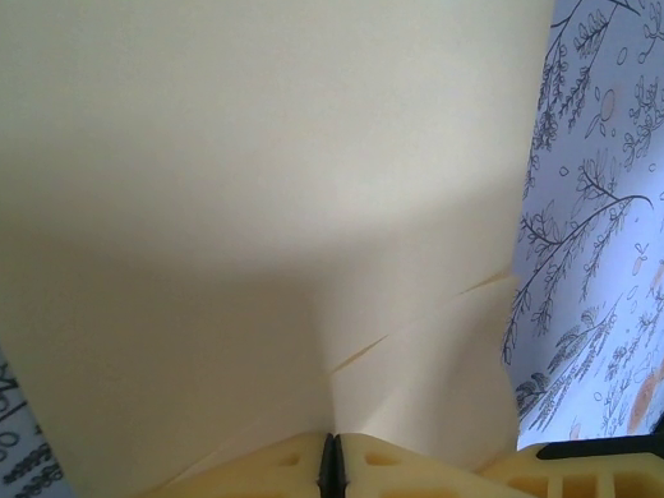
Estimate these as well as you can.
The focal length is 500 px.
depth from camera for point [395, 439]
Report lengths in meters. Tell me briefly. Close to 0.108 m.
Checking: how far is the yellow paper sheet at pixel [243, 196] from my camera right now (meters)? Tell me briefly. Maybe 0.068 m.
Looking at this photo, would you say point [590, 326] is nearer to the camera than point [230, 243]? Reply YES or NO. NO
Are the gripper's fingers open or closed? The fingers look closed, with their tips together.
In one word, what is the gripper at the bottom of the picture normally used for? Grasping
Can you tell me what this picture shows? A close-up of a plain, pale yellowish sheet with creases or folds, lying on a white surface printed with plants, with yellow and black gripper fingers at the bottom edge.
